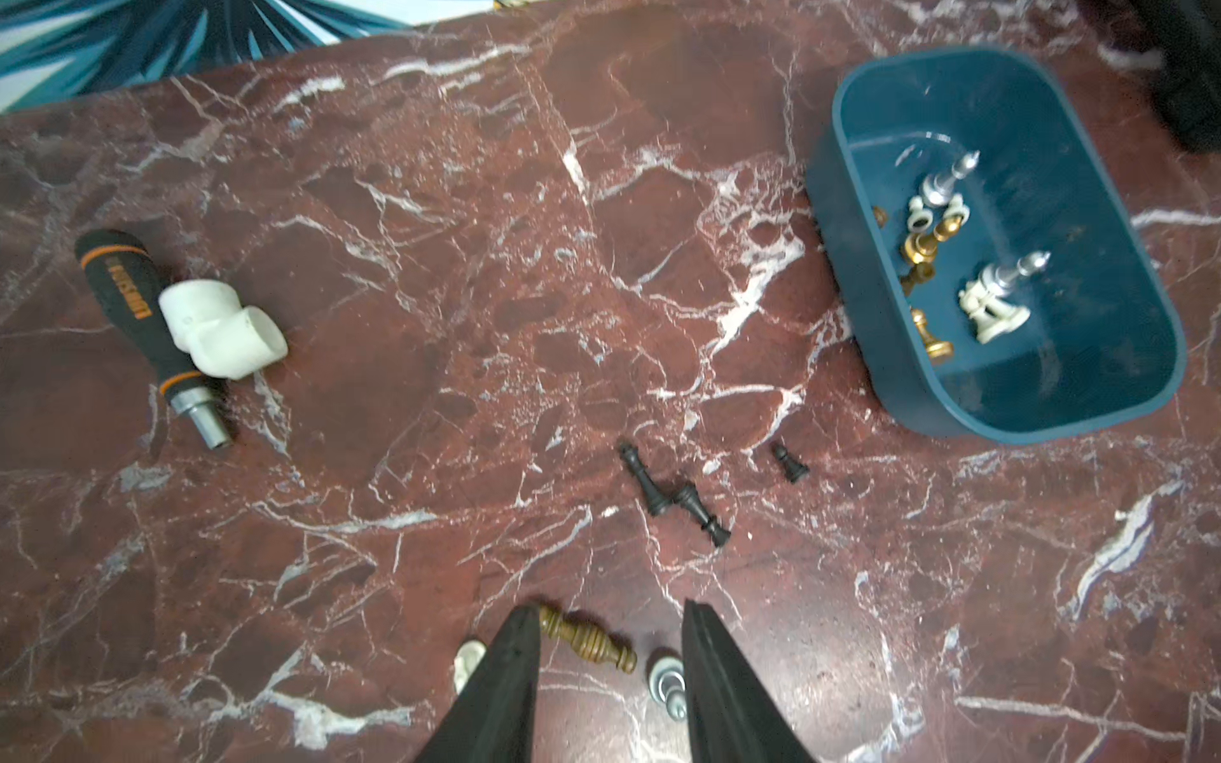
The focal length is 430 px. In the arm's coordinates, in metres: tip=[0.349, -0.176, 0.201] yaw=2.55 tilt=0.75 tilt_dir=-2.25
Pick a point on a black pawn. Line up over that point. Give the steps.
Black pawn: at (689, 499)
Where the gripper would land: (587, 548)
Error right in the image ≈ 0.062 m
Error up in the image ≈ 0.027 m
Image right, in the arm's axes = (cos(yaw), sin(yaw)) = (cos(2.55), sin(2.55)) = (-0.830, 0.558)
Image up, in the arm's axes = (-sin(yaw), cos(yaw)) = (-0.558, -0.830)
Move = error right × image right + error up × image up = 0.062 × (-0.830, 0.558) + 0.027 × (-0.558, -0.830) = (-0.067, 0.012) m
Goal = tip + move = (0.349, -0.176) + (-0.067, 0.012) = (0.282, -0.164) m
Length of the move = √((-0.067)² + 0.012²) = 0.068 m
Lined up before moving (within 0.02 m)? 0.068 ≥ 0.02, so no
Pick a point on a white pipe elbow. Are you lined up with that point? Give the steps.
White pipe elbow: at (226, 335)
Where the gripper would land: (587, 548)
Error right in the image ≈ -0.222 m
Error up in the image ≈ 0.119 m
Image right, in the arm's axes = (cos(yaw), sin(yaw)) = (cos(2.55), sin(2.55)) = (-0.830, 0.558)
Image up, in the arm's axes = (-sin(yaw), cos(yaw)) = (-0.558, -0.830)
Move = error right × image right + error up × image up = -0.222 × (-0.830, 0.558) + 0.119 × (-0.558, -0.830) = (0.118, -0.223) m
Goal = tip + move = (0.349, -0.176) + (0.118, -0.223) = (0.467, -0.399) m
Length of the move = √(0.118² + (-0.223)²) = 0.252 m
Lined up (within 0.02 m)? 0.252 ≥ 0.02, so no
